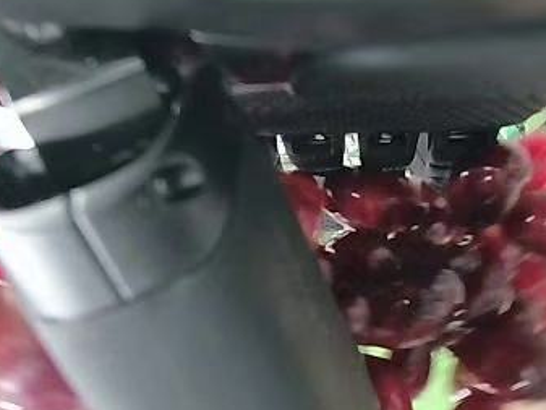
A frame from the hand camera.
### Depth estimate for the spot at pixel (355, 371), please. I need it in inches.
About 2.6 in

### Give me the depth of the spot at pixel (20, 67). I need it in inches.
About 2.1 in

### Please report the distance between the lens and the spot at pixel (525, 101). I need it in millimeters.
About 63 mm

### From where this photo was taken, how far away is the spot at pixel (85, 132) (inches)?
About 2.1 in

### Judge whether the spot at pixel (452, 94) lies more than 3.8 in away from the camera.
No

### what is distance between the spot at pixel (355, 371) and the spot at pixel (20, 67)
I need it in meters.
About 0.053 m

